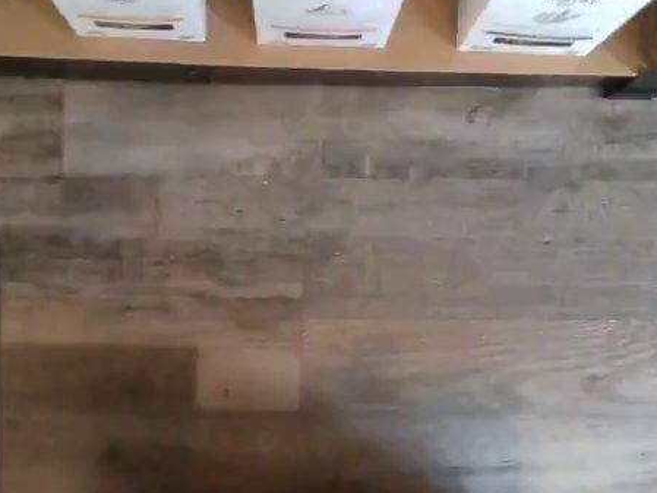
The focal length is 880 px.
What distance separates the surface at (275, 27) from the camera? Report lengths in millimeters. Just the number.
785
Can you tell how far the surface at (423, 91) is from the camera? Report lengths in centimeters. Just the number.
92.0
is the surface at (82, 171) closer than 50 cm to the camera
No.
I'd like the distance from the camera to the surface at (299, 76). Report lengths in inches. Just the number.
35.7
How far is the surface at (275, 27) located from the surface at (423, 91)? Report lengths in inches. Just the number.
7.9
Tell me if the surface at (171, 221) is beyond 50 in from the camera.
No.
